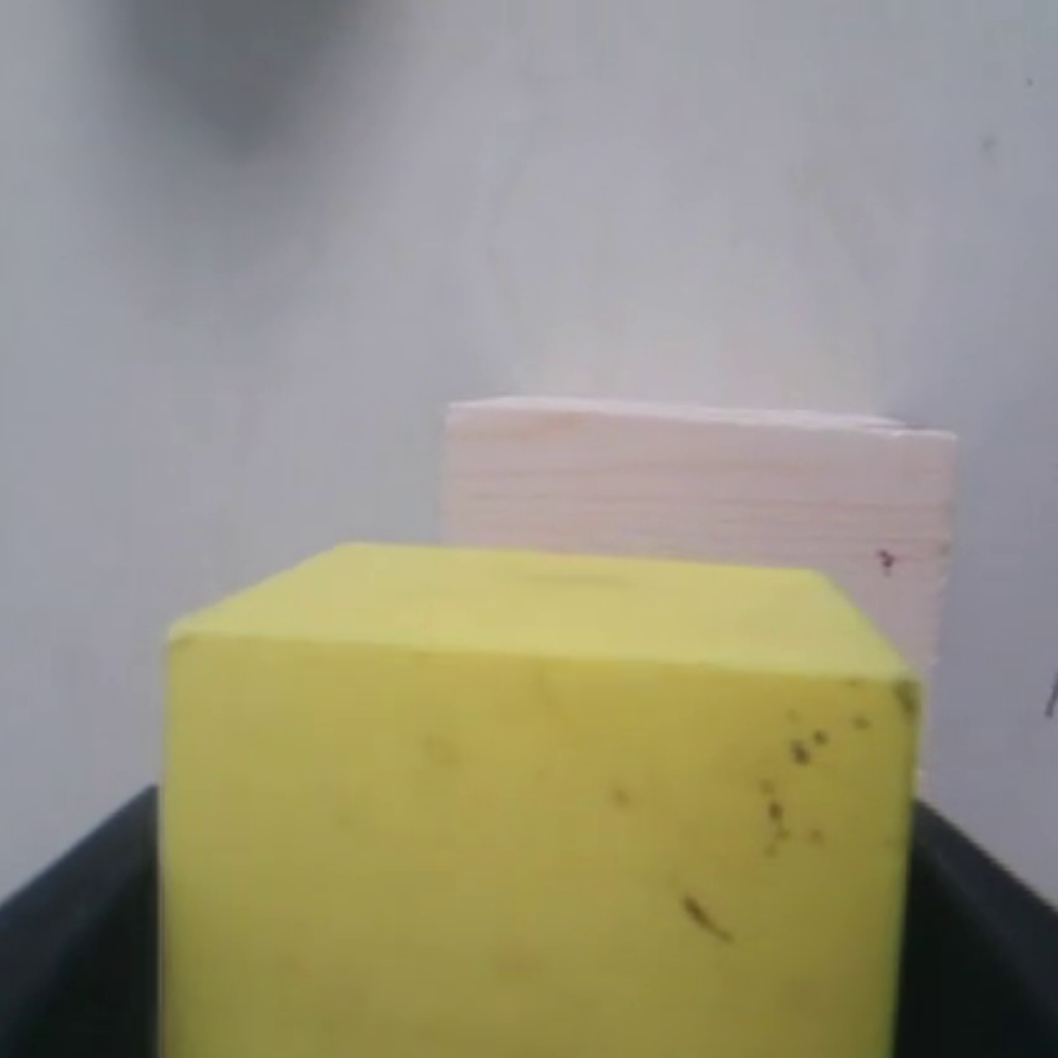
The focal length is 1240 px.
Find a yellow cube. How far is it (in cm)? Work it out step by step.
Location: (532, 833)
Edge pixels: (162, 879), (901, 884)
Apparent span = √((901 − 162)² + (884 − 879)²) = 739 px
Actual span ≈ 5.6 cm
Depth = focal length × actual span ÷ apparent span = 1240 × 5.6 ÷ 739 = 9.4 cm
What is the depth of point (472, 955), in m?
0.096
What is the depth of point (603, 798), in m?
0.093
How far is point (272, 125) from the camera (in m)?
0.274
